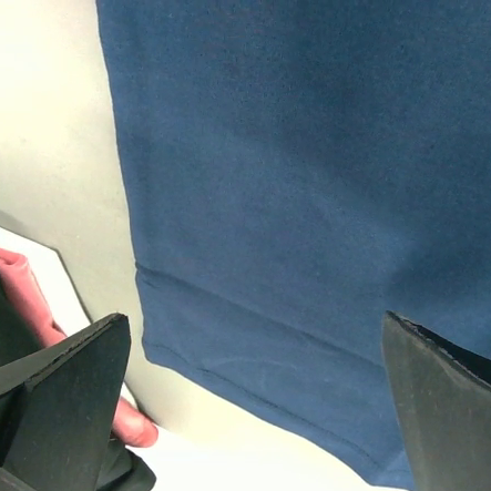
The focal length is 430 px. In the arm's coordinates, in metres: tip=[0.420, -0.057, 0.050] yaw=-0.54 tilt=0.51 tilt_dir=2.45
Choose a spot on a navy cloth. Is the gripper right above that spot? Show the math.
Navy cloth: at (337, 163)
Where the gripper would land: (290, 268)
Gap right in the image ≈ 0.012 m
Gap up in the image ≈ 0.050 m
Image right, in the arm's axes = (cos(yaw), sin(yaw)) = (cos(-0.54), sin(-0.54)) = (0.858, -0.514)
Image up, in the arm's axes = (-sin(yaw), cos(yaw)) = (0.514, 0.858)
Move = gap right × image right + gap up × image up = 0.012 × (0.858, -0.514) + 0.050 × (0.514, 0.858) = (0.036, 0.037) m
Target = tip + move = (0.420, -0.057) + (0.036, 0.037) = (0.456, -0.020) m
Length of the move = √(0.036² + 0.037²) = 0.052 m
Lined up (within 0.02 m)? 0.052 ≥ 0.02, so no
